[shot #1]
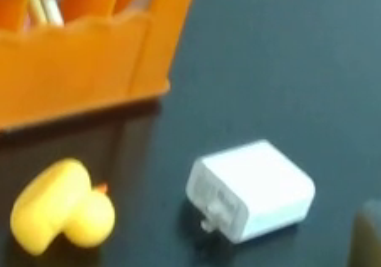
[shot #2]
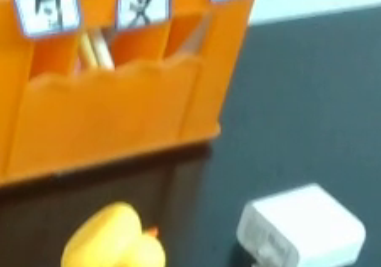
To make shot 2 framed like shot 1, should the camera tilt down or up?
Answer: down
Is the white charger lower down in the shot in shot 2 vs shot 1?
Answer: yes
